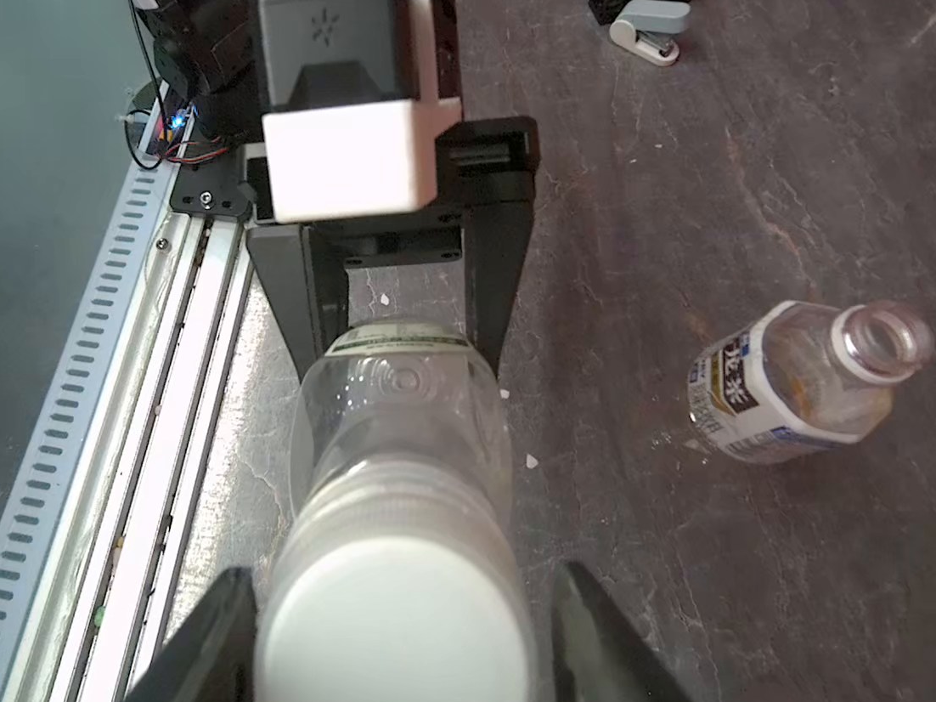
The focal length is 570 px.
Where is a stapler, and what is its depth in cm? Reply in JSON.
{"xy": [648, 25], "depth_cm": 53.1}
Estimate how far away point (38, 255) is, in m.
0.484
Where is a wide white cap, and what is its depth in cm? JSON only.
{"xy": [395, 659], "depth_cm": 7.2}
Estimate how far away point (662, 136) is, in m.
0.518
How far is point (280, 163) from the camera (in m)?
0.111
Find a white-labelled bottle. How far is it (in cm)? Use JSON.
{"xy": [790, 393], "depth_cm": 25.5}
